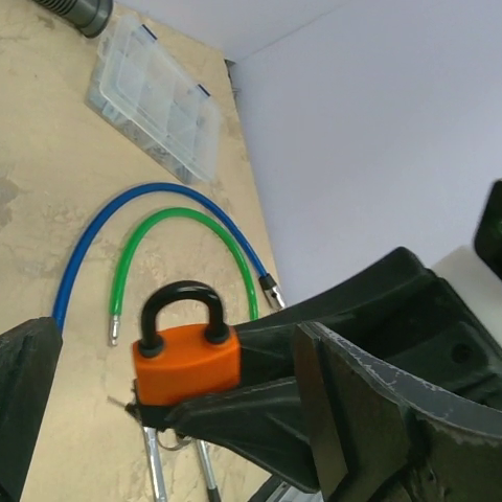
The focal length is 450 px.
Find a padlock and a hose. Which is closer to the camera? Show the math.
Padlock: at (186, 356), depth ≈ 17.5 cm
Hose: at (177, 211), depth ≈ 61.0 cm
Depths: 17.5 < 61.0
Closer to the camera: padlock
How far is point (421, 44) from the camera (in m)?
0.695
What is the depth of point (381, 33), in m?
0.729
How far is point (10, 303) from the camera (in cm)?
40.1
